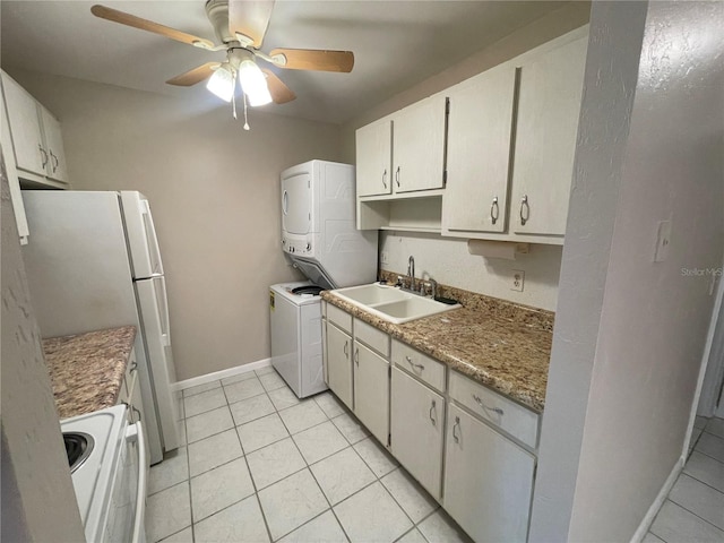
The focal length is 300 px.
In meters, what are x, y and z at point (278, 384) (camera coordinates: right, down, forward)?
(-0.73, 0.99, 2.63)

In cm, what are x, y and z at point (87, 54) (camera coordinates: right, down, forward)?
(-155, -122, 169)

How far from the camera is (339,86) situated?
7.05ft

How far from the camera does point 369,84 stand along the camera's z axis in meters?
2.13

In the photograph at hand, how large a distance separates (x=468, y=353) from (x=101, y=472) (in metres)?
1.19

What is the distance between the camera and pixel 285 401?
7.84 ft

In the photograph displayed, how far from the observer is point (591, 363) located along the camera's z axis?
0.74m

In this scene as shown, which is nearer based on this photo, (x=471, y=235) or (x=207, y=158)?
(x=471, y=235)

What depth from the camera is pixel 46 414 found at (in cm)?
34

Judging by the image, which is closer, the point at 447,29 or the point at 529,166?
the point at 529,166

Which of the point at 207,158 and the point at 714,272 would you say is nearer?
the point at 714,272

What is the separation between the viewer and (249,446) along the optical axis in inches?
75.8

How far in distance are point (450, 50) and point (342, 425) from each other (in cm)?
246

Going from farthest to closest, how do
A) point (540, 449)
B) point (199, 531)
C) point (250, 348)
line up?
1. point (250, 348)
2. point (199, 531)
3. point (540, 449)

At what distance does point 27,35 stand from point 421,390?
103 inches

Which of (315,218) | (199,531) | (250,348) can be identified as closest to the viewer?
(199,531)

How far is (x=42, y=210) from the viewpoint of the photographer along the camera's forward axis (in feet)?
4.65

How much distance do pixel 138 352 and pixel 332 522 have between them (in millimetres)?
1346

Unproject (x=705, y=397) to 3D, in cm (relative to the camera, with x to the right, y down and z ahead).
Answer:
(244, 90, 213)

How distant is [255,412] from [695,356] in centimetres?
265

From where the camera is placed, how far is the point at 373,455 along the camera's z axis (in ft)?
6.06

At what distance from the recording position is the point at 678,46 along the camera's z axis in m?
0.71

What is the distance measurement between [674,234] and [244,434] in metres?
2.41
